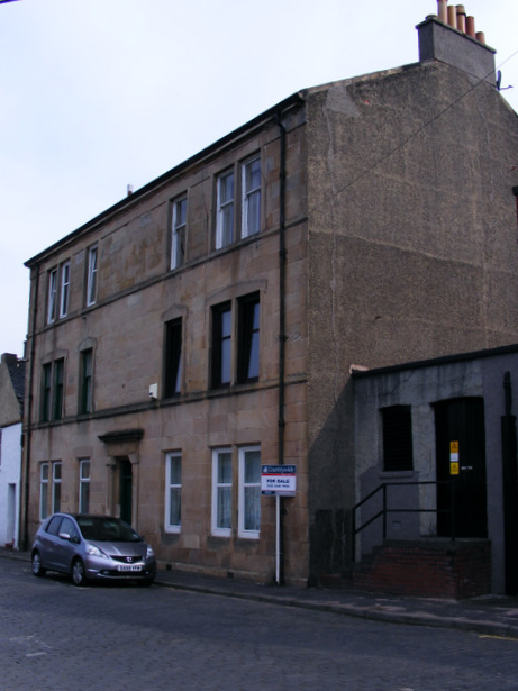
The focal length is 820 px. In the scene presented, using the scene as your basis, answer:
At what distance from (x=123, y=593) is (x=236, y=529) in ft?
11.3

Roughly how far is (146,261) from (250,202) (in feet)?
16.0

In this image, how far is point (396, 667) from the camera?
849 centimetres

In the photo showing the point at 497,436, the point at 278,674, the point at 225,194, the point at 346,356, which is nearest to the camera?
the point at 278,674

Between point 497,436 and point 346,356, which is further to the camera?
point 346,356

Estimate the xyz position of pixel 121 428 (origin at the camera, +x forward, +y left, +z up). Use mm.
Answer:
(23509, 3910, -2372)

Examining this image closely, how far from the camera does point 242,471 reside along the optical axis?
1865cm

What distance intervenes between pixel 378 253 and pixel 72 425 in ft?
42.1

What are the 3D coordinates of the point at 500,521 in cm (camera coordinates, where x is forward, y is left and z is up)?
(1435, -420, -307)

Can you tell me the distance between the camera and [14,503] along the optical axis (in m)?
31.5

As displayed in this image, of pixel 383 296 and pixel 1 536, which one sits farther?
pixel 1 536

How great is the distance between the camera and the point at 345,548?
16.8 meters

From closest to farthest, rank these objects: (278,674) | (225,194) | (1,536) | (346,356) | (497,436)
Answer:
(278,674)
(497,436)
(346,356)
(225,194)
(1,536)

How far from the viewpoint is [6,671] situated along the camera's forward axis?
27.7 ft

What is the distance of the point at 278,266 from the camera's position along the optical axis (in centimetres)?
1801

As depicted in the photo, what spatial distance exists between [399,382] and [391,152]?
18.8 ft

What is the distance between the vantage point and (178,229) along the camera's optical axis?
73.5ft

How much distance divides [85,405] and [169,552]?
7.43 m

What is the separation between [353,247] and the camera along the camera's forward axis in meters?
18.0

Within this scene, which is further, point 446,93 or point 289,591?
point 446,93

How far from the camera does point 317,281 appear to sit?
17.3m

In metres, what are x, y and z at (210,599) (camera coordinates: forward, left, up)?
(15.11, 0.89, -4.66)

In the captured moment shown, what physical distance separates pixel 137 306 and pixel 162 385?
2.91 m
